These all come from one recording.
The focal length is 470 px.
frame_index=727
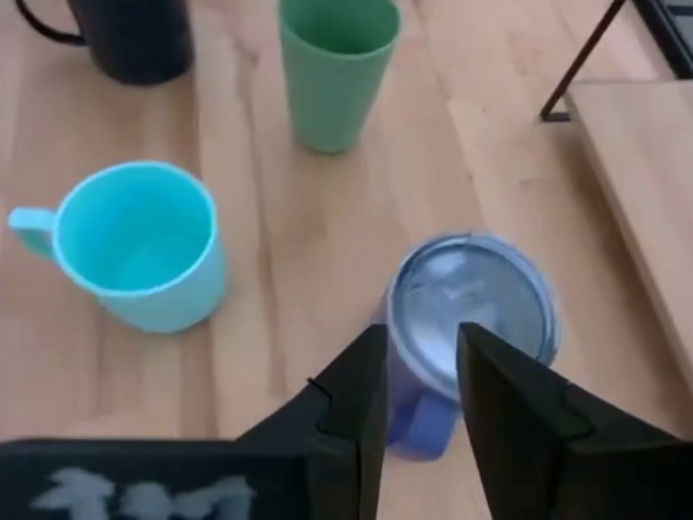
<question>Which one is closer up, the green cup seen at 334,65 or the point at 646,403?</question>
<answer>The green cup seen at 334,65</answer>
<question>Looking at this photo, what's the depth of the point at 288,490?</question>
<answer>35 millimeters</answer>
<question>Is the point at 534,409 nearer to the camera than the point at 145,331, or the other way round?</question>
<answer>The point at 534,409</answer>
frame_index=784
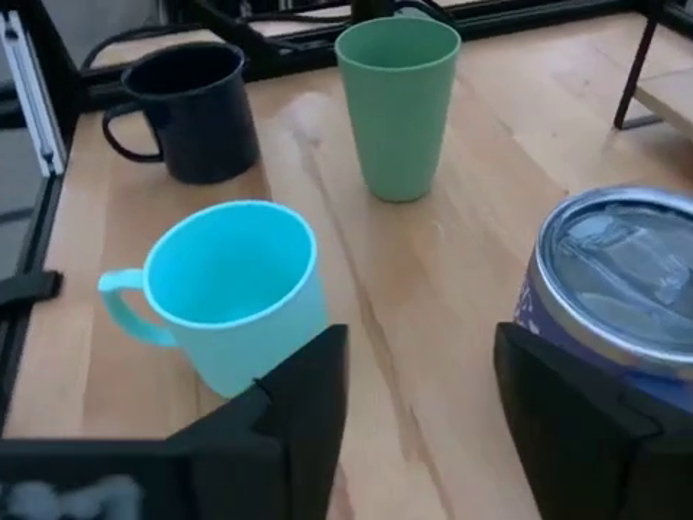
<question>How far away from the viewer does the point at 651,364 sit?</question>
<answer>164 millimeters</answer>
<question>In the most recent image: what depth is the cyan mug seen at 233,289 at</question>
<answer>292 millimeters</answer>
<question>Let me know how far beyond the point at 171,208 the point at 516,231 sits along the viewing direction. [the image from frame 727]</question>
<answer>92 millimeters</answer>
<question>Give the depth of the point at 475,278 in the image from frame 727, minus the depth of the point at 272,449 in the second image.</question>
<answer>213 millimeters</answer>
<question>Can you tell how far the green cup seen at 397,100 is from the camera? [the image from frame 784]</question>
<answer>305 millimeters</answer>
